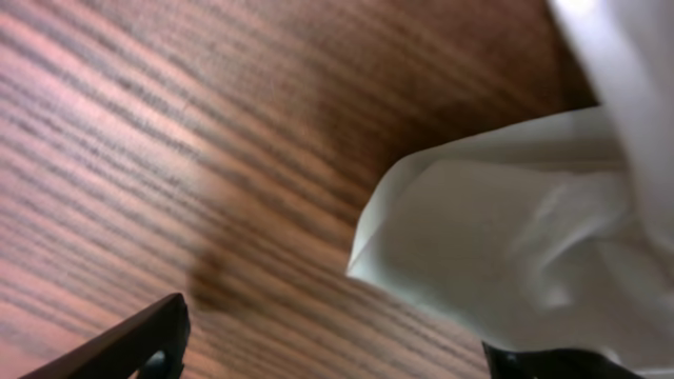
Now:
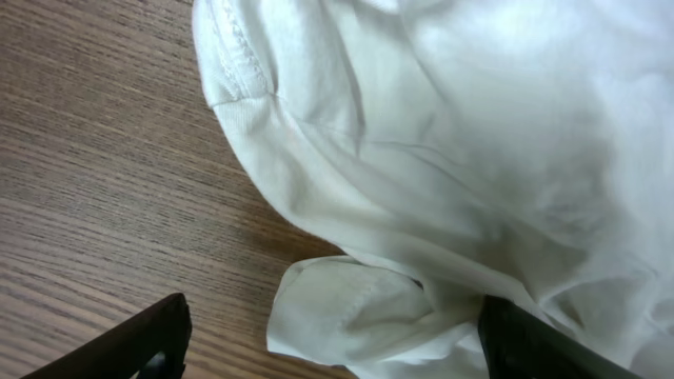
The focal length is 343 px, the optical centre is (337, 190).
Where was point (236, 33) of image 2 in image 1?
out of view
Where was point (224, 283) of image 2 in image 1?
[314, 16]
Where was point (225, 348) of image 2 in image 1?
[285, 158]
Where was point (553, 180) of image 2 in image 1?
out of view
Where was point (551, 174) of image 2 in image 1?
out of view
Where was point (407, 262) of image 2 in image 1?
out of view
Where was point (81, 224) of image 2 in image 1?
out of view
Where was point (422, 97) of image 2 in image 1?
out of view
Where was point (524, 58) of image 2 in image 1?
out of view
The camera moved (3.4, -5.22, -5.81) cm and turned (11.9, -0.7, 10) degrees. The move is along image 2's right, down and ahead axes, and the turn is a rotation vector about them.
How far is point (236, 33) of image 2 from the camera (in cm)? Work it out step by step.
In image 1: out of view, so can't triangulate
Estimated depth ~ 9.5 cm
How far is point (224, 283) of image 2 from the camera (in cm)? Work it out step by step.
In image 1: (314, 16)
Lens distortion: small
With the camera's turn undone = (314, 16) rotated by (-11.9, 0.7, -10) degrees = (298, 104)
Disparity in y = 104 - 283 = -179 px
Pixels from centre = 104 - 190 = -86 px
Depth = (focal length * move down - pixels from centre * move ahead) / disparity = (343 * (-5.22) - (-86) * (-5.81)) / (-179) = (-1790.46 - 499.66) / (-179) = -2290.12 / (-179) = 12.8 cm
